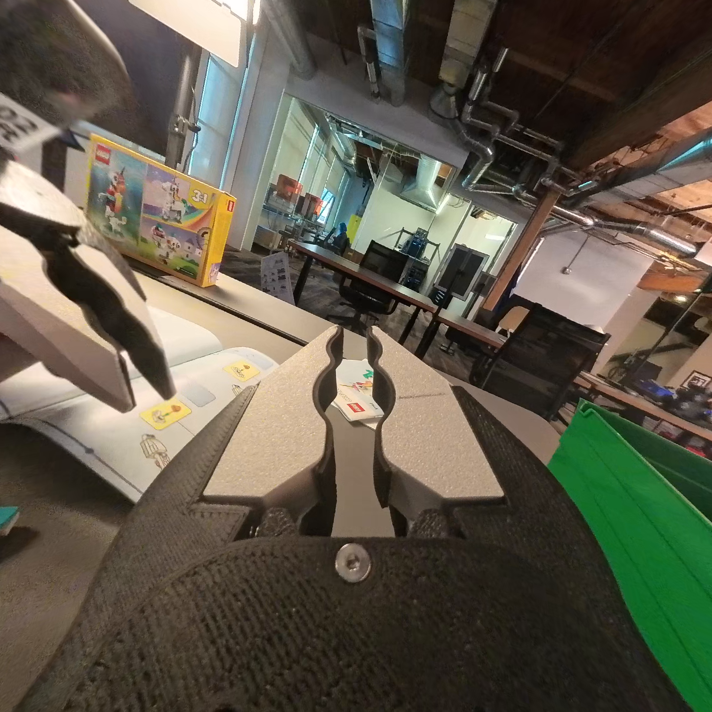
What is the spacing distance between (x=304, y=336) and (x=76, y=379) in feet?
1.10

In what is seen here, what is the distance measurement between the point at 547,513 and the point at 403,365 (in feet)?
0.19

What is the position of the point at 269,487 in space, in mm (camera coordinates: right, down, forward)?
(-19, 29, 66)

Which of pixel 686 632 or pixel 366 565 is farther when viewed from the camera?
pixel 686 632

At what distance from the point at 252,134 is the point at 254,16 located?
201.26 inches

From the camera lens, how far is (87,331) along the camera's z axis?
0.13 meters

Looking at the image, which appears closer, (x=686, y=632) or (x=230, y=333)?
(x=686, y=632)

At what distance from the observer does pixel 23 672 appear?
0.302 feet

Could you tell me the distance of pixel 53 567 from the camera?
0.381 ft

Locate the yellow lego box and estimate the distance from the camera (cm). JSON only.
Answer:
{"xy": [161, 216], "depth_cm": 43.2}

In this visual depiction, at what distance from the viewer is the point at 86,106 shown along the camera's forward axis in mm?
152

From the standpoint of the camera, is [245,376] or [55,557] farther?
[245,376]

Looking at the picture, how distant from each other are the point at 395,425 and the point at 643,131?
450.9 centimetres

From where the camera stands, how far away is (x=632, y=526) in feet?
0.62

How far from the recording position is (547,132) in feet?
13.36

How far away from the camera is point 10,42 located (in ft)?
0.40

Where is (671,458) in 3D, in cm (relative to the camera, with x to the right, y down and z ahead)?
(31.4, 10.2, 29.7)

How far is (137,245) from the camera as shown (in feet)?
1.47
